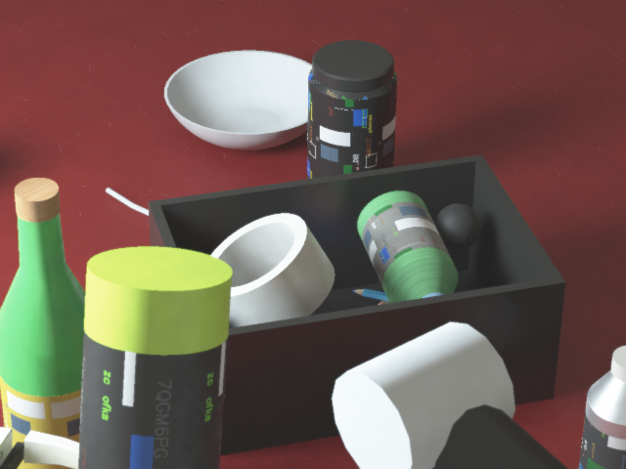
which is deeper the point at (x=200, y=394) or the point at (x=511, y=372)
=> point at (x=511, y=372)
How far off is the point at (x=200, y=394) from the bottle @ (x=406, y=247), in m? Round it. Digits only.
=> 0.5
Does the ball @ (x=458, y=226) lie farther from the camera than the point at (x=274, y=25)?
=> nope
